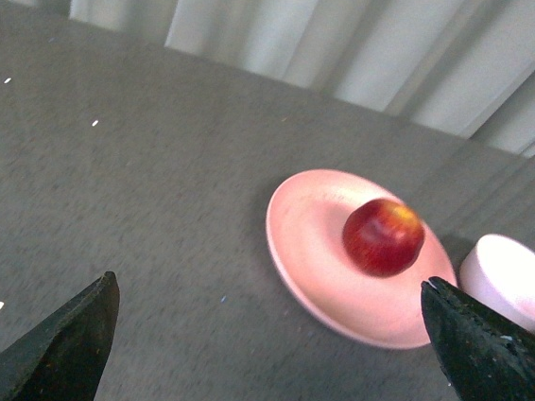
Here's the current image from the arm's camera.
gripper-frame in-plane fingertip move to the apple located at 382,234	right by 14.0 centimetres, then down by 13.8 centimetres
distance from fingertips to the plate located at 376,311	32.0 centimetres
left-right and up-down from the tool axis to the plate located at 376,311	right by 13.7 centimetres, then down by 21.0 centimetres
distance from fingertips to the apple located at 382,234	30.4 centimetres
